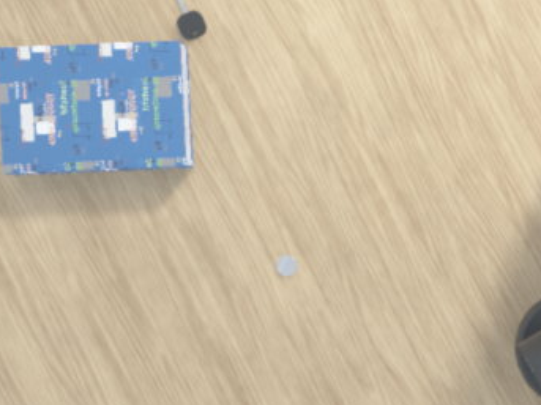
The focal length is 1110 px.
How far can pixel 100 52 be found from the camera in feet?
3.870

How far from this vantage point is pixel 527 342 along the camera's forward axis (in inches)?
40.34

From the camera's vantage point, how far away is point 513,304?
1147 mm

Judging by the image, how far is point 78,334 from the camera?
3.980ft

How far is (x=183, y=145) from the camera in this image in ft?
3.825

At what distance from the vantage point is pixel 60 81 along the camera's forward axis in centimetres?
118.5

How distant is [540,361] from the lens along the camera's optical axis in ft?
3.267

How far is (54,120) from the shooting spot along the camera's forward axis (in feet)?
3.888

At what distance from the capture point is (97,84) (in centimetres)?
117.9

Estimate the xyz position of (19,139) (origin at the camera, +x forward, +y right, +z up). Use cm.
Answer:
(119.0, -25.1, 6.3)
